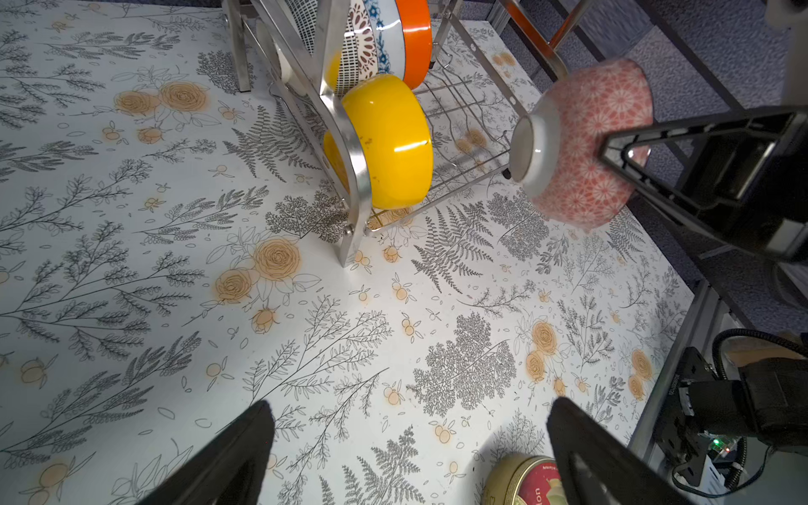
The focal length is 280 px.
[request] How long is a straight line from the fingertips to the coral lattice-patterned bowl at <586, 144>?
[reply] 17.9 centimeters
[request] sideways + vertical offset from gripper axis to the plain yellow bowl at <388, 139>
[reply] left 1.5 centimeters, up 6.1 centimeters
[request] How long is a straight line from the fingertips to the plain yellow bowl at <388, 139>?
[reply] 17.6 centimeters
